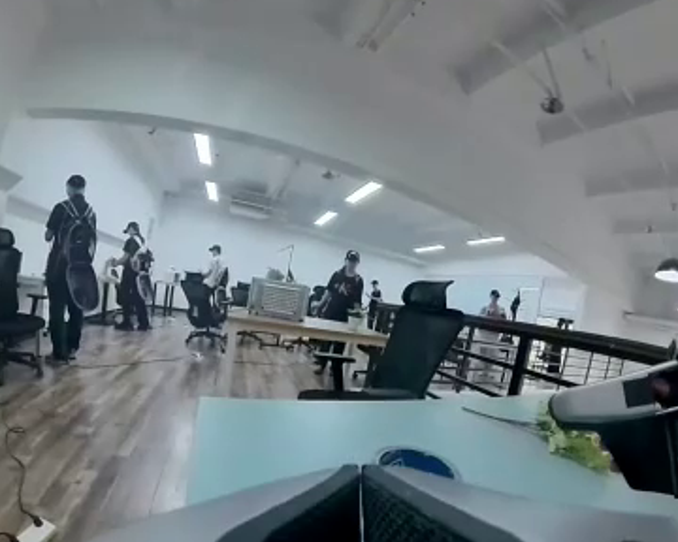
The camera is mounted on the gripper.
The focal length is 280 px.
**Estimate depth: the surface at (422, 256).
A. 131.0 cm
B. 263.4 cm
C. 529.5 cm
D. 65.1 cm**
C

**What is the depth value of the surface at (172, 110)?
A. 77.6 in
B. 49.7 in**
A

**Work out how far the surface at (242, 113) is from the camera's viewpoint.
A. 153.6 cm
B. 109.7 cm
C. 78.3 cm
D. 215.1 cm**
D

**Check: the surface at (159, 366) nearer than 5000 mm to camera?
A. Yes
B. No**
A

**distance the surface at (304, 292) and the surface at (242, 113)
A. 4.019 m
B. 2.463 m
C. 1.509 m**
C

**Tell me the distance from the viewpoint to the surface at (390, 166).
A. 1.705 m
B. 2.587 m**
B

